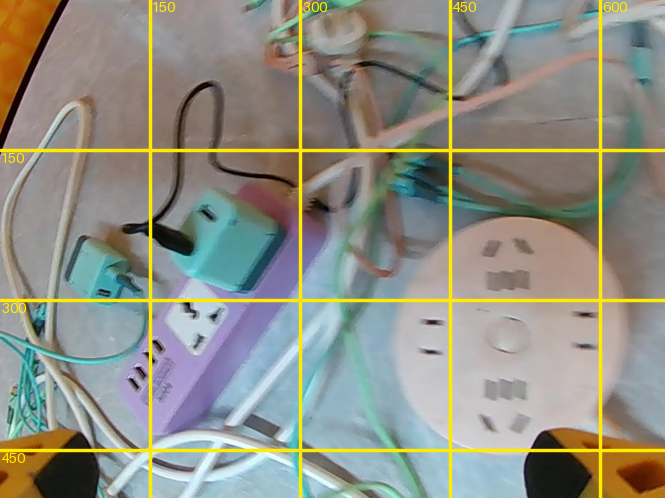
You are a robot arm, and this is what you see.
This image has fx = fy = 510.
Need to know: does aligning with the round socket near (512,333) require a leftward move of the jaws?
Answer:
No
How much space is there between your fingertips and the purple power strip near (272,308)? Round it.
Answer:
19 cm
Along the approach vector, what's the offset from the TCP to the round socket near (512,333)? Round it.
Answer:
9 cm
